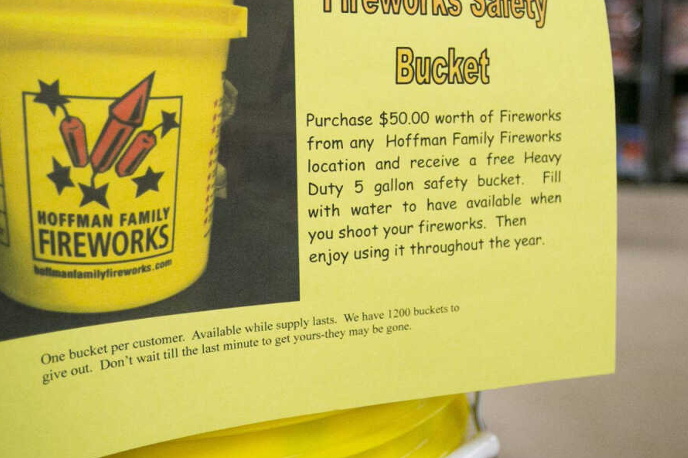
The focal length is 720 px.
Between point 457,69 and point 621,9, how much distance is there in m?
3.31

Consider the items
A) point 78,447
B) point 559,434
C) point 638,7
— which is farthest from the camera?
point 638,7

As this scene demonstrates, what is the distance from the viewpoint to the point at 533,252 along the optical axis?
1.32 feet

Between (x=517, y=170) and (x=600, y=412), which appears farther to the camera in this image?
(x=600, y=412)

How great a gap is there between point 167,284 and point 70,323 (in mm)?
44

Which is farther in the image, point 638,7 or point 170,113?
point 638,7

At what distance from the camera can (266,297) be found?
365 millimetres

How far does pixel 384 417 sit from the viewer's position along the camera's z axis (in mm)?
419

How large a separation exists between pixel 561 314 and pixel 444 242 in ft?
0.30

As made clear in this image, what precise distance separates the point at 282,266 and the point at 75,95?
12 centimetres

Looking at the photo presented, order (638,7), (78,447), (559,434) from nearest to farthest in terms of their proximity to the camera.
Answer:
(78,447) < (559,434) < (638,7)

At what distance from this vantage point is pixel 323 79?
360 mm

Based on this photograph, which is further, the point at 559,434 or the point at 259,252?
the point at 559,434

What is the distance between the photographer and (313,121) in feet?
1.18

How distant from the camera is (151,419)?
35 centimetres

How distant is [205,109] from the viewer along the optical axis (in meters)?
0.35

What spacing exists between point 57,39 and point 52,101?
28 millimetres

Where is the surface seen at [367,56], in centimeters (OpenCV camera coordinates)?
(1, -9, 37)

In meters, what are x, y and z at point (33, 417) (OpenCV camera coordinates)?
(-0.13, 0.08, 0.33)

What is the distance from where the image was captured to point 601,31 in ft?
1.32

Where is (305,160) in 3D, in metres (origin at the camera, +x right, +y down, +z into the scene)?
(-0.02, -0.03, 0.36)

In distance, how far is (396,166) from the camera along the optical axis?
370 mm

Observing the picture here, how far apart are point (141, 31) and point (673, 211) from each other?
8.90 feet
